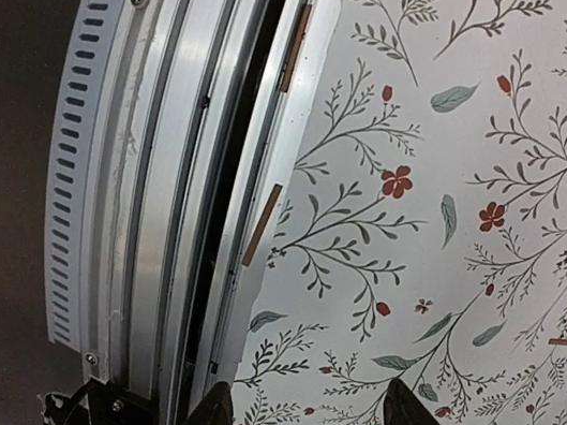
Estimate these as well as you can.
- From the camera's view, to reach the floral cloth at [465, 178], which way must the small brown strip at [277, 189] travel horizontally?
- right
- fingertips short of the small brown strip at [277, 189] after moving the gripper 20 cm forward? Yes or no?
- no
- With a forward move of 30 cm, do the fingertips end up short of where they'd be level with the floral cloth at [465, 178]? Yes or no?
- no
